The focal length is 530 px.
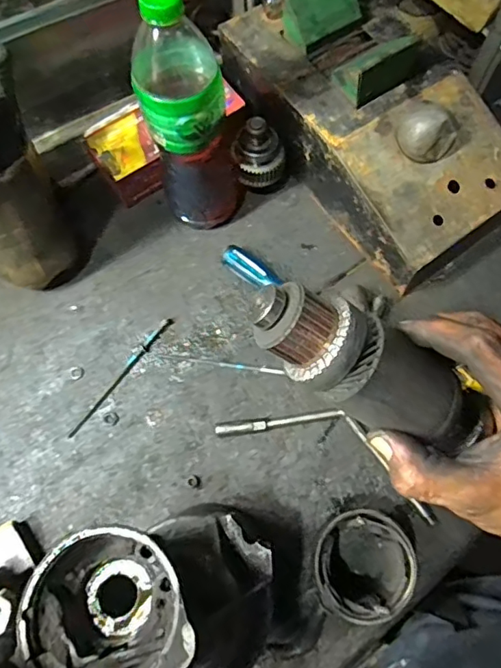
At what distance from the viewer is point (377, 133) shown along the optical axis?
1.700ft

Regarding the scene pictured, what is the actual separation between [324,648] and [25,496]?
30.6cm

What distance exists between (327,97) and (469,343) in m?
0.37

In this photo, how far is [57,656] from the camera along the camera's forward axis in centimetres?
29.7

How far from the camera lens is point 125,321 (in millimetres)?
582

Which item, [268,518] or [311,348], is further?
[268,518]

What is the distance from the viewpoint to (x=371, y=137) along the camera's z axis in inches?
20.32

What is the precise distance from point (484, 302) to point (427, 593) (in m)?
0.30

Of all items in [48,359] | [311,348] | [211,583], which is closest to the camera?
[311,348]

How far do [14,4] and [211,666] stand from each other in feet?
1.85

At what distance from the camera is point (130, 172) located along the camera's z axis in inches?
22.48

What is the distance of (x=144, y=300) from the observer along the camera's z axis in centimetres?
58.8

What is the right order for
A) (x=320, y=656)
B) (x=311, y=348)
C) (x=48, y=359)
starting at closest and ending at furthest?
(x=311, y=348) < (x=320, y=656) < (x=48, y=359)

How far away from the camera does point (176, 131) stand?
1.471 ft

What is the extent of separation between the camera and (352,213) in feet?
1.84

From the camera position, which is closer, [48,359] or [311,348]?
[311,348]

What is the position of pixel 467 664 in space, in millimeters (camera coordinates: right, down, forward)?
(147, 221, 365)

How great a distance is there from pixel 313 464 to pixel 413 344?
0.943ft

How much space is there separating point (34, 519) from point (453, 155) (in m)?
0.55

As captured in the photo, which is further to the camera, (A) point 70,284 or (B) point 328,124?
(A) point 70,284

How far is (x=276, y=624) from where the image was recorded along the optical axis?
0.49m

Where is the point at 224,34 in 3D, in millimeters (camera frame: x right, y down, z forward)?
(-28, -334, 564)

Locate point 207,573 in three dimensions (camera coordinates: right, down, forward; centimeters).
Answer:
(-2.4, 14.2, 33.7)
